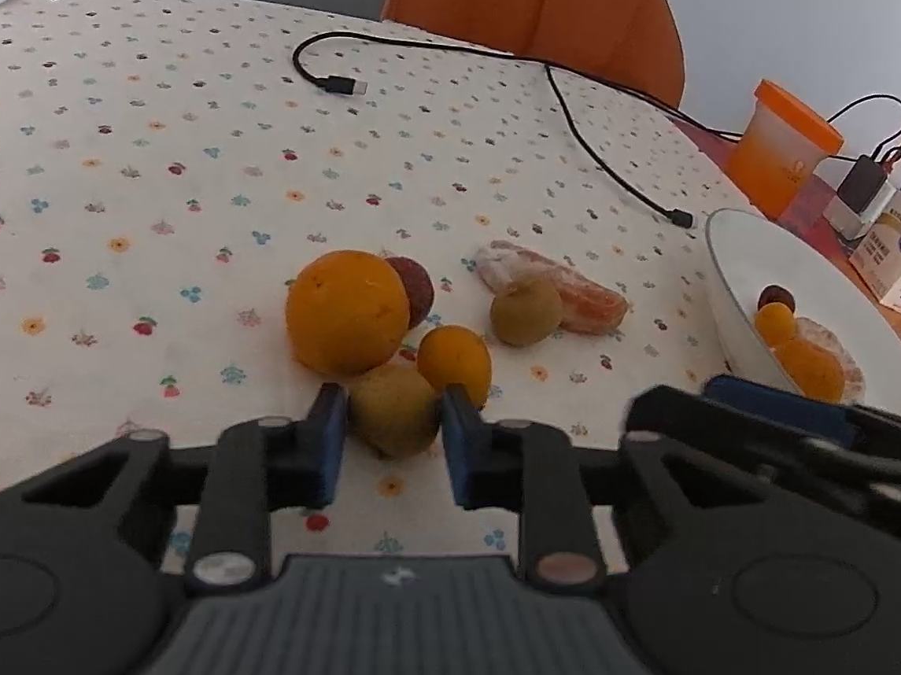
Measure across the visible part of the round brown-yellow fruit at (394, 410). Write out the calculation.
Real size: about 2.5 cm
Edge pixels: (394, 364), (394, 458)
Size in the image = 458 - 364 = 94 px
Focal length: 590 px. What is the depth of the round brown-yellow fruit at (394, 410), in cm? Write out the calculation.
Distance = focal length * real size / size in the image = 590 * 2.5 / 94 = 15.7 cm
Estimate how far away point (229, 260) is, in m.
0.208
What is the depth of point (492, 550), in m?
0.152
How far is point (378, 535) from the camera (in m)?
0.147
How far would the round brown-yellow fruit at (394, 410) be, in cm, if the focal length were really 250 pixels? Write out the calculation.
Distance = focal length * real size / size in the image = 250 * 2.5 / 94 = 6.6 cm
